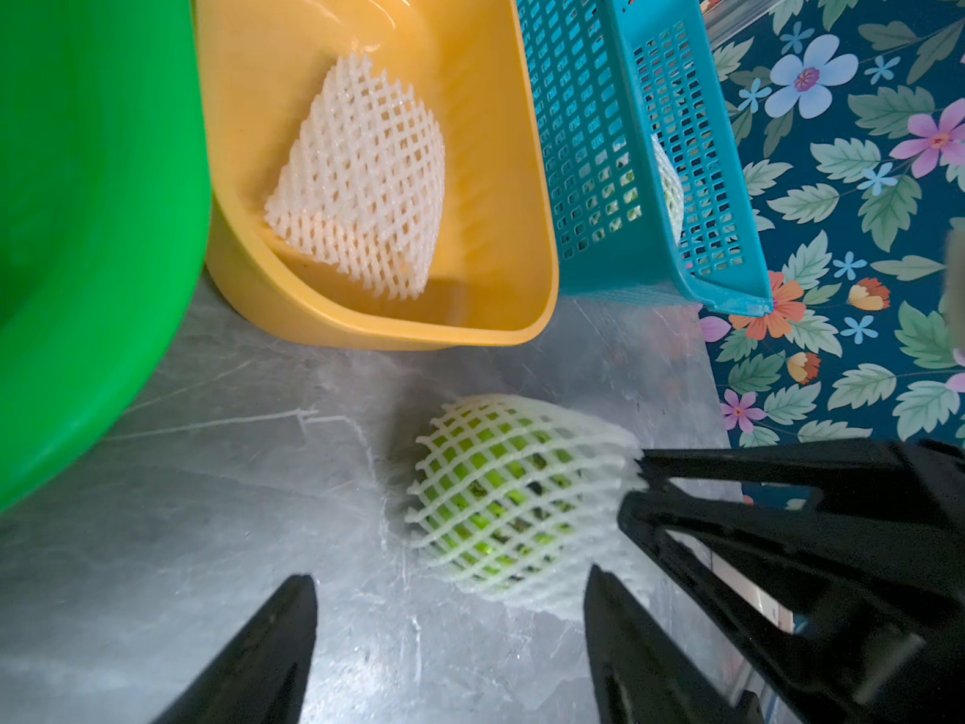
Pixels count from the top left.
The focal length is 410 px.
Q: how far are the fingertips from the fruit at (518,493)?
about 2.9 in
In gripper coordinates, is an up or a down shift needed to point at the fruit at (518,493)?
down
